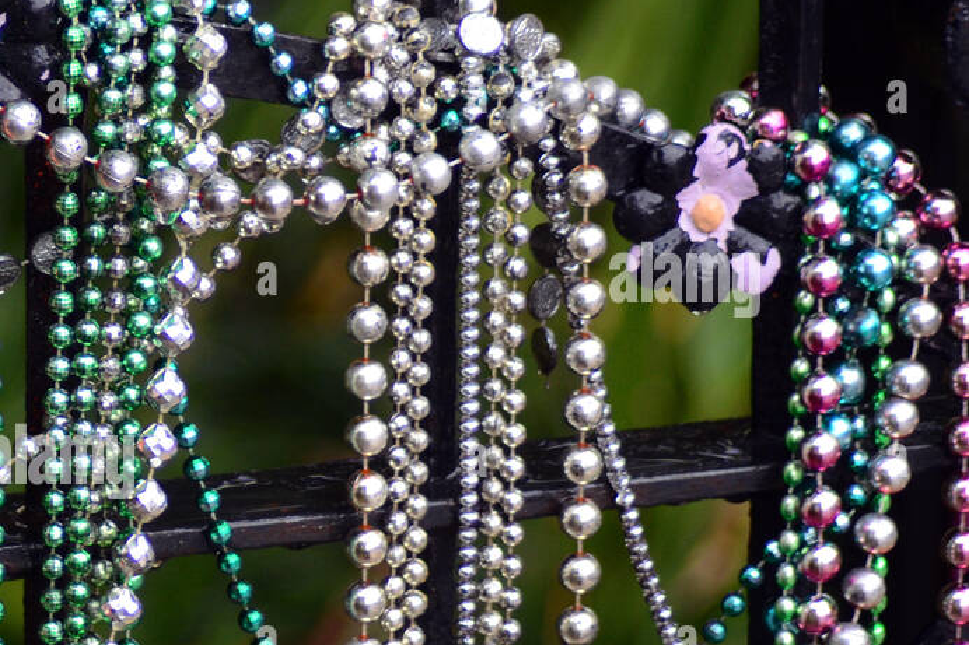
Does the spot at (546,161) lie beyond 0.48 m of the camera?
Yep
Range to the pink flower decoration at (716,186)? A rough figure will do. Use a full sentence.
The camera depth at the pink flower decoration at (716,186) is 0.76 m.
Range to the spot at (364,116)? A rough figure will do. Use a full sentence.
The distance from the camera to the spot at (364,116) is 0.72 m.
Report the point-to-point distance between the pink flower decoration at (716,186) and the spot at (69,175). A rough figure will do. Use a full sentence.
The Euclidean distance from the pink flower decoration at (716,186) to the spot at (69,175) measures 0.16 m.
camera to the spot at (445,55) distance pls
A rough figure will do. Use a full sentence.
The spot at (445,55) has a depth from the camera of 0.73 m.
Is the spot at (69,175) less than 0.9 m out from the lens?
Yep
